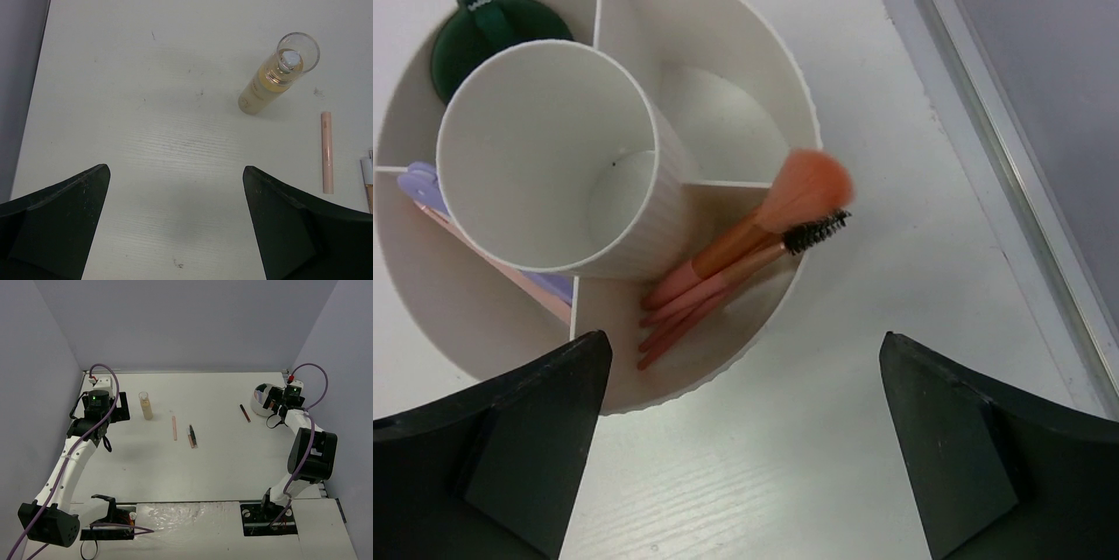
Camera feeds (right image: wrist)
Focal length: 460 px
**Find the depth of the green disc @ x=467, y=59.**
approx. 15.5 centimeters

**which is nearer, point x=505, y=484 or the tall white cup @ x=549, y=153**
point x=505, y=484

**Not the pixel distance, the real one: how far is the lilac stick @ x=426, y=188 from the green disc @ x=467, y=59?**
approx. 4.7 centimeters

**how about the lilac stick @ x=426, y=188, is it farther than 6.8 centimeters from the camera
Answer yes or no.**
yes

